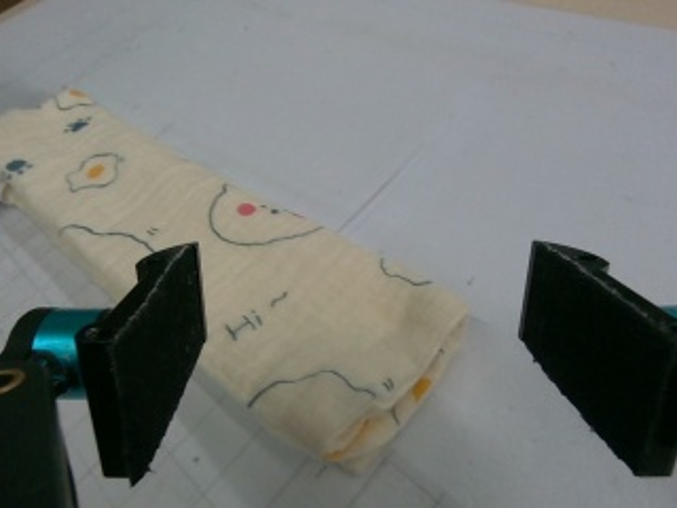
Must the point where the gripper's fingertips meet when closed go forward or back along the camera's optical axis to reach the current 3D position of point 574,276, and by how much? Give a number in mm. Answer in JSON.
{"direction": "back", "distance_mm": 28}

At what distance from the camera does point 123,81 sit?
32.0 cm

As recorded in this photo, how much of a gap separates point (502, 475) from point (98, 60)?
381 millimetres

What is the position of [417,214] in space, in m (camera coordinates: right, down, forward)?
(0.034, -0.017, 0.203)

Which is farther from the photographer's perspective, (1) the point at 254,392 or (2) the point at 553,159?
(2) the point at 553,159

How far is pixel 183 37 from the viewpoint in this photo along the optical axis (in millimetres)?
343

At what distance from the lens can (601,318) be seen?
0.255 feet

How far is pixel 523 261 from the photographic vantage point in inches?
7.10

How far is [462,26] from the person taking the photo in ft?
0.93

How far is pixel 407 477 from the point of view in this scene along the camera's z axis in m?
0.14

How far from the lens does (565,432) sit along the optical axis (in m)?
0.14

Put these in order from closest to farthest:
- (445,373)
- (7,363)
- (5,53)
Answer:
(7,363)
(445,373)
(5,53)

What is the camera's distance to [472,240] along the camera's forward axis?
0.19 metres

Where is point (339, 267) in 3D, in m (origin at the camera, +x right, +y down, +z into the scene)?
(0.000, 0.005, 0.170)

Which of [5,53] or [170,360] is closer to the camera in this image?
[170,360]

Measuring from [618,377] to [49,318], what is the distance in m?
0.09

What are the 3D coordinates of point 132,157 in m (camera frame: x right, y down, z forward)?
(-0.105, -0.049, 0.229)

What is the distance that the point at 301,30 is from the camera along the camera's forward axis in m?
0.32

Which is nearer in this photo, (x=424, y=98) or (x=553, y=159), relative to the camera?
(x=553, y=159)

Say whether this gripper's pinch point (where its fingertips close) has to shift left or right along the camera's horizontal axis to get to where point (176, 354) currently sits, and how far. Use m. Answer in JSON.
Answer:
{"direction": "left", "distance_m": 0.034}

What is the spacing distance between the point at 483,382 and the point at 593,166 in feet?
0.37

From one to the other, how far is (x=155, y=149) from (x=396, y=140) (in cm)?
12.3

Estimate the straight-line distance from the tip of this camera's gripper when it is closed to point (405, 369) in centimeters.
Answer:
4.3

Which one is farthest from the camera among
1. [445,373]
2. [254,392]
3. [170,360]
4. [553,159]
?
[553,159]

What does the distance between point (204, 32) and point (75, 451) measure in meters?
0.30

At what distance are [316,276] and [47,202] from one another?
0.472 ft

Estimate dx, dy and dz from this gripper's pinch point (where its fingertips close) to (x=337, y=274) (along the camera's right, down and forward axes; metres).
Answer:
(-0.003, 0.001, 0.056)
